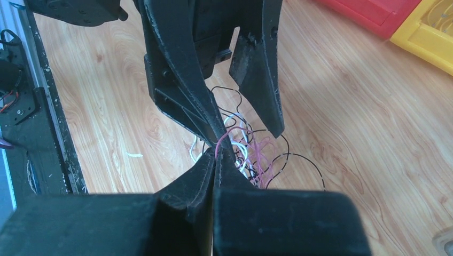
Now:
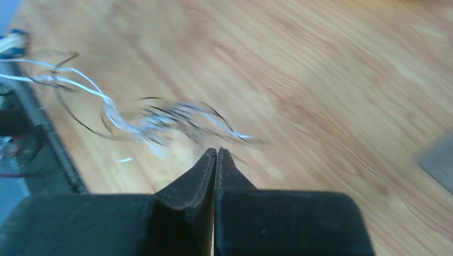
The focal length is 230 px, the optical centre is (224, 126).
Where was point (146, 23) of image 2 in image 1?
hidden
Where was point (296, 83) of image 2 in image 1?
[338, 135]
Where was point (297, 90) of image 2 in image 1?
[338, 143]
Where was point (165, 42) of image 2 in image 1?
hidden
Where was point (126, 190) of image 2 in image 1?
[127, 187]
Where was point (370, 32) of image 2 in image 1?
[422, 112]
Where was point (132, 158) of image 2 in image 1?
[142, 156]
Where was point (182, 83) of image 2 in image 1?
[220, 97]
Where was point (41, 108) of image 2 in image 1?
[47, 69]
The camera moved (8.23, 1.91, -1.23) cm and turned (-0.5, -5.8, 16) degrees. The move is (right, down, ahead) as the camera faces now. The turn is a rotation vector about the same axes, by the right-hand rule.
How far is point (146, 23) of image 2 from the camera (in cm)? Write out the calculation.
Same point in image 1: hidden, so can't triangulate
Depth by eye ~ 40.3 cm
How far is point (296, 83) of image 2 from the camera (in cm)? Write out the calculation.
Same point in image 1: (338, 135)
Lens distortion: small
Corrected for the turn = (338, 135) rotated by (0.5, 5.8, -16) degrees = (366, 96)
Shift in x = 366 - 296 = 70 px
Pixels from centre = 366 - 224 = 142 px
Depth = (focal length * move right - pixels from centre * move ahead) / shift = (230 * 8.23 - 142 * (-1.23)) / 70 = (1892.9 - (-174.66)) / 70 = 2067.56 / 70 = 29.5 cm
